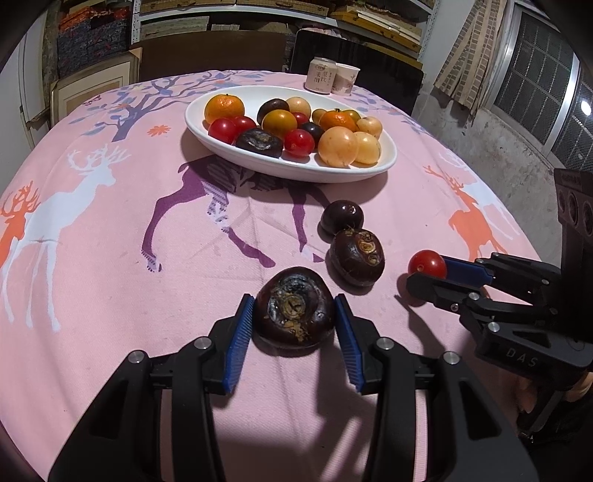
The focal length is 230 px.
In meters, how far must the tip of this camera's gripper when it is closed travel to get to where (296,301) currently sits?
0.020

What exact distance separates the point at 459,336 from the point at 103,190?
338 millimetres

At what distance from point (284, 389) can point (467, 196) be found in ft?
1.263

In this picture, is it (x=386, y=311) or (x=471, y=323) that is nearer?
(x=471, y=323)

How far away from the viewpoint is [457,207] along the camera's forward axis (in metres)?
0.249

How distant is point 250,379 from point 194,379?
0.174ft

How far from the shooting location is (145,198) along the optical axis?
0.161m

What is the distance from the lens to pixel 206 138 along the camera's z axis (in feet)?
0.543

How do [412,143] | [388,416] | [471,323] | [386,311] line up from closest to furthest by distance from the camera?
[388,416] < [471,323] < [386,311] < [412,143]

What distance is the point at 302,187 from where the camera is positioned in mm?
202

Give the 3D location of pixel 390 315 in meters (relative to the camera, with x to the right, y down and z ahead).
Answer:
(0.066, 0.048, 0.140)

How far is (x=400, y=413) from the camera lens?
4.4cm

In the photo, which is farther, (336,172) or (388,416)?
(336,172)

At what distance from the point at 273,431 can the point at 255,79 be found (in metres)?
0.622

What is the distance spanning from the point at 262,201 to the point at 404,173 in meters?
0.203

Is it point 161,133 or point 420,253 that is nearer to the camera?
point 420,253

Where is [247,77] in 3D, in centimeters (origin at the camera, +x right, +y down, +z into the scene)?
(-11.4, -41.3, 44.8)

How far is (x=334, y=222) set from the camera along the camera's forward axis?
159 mm

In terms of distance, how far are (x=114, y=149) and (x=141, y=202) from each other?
0.424 feet

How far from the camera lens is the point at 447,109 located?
44.87 inches

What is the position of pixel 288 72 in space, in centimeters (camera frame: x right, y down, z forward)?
(-2.3, -100.8, 106.2)

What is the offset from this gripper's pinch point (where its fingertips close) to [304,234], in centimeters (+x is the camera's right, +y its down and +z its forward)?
(0.9, -4.2, 3.9)

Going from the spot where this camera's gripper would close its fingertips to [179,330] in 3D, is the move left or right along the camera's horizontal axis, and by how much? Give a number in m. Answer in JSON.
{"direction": "left", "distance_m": 0.063}

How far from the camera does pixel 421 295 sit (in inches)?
5.15

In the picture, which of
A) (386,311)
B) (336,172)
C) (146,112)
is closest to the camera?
(386,311)

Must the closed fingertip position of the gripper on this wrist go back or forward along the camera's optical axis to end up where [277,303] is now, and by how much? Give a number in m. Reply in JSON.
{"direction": "back", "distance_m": 0.021}

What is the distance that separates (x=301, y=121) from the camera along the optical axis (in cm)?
23.7
